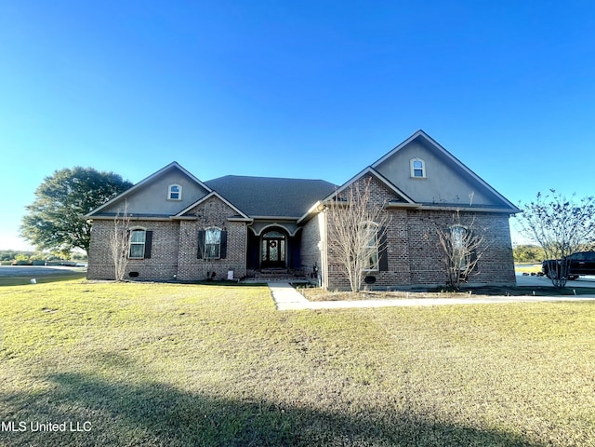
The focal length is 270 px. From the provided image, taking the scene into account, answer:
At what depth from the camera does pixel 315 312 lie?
6.85 metres

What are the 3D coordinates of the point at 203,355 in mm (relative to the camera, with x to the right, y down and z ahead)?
(-1467, 2045, 4184)

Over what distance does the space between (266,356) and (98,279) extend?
14993 millimetres

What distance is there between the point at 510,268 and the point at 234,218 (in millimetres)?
14253

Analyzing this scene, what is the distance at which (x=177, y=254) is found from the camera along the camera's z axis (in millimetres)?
15289

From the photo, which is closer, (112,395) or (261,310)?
(112,395)

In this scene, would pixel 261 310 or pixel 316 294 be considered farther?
pixel 316 294

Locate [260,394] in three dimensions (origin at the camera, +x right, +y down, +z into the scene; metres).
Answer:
(-0.43, 1.98, 3.12)

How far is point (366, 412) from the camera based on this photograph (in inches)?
111

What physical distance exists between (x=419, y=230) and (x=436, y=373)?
32.5ft

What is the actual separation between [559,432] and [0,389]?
6.01 m

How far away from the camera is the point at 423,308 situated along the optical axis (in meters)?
7.32

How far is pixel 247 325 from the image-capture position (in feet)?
18.6

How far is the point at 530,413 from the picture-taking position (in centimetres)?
281

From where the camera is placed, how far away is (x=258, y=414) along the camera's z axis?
2734mm

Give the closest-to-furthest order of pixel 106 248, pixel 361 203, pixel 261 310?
1. pixel 261 310
2. pixel 361 203
3. pixel 106 248

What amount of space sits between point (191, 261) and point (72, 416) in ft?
41.6

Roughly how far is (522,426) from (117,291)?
11.5 metres

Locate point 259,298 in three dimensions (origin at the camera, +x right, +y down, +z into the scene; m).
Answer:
(-1.21, 2.40, 8.62)

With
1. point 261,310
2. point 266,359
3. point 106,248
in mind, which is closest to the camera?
point 266,359

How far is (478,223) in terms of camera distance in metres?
13.2

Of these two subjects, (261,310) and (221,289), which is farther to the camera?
(221,289)

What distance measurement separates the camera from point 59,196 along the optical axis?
29.0 metres
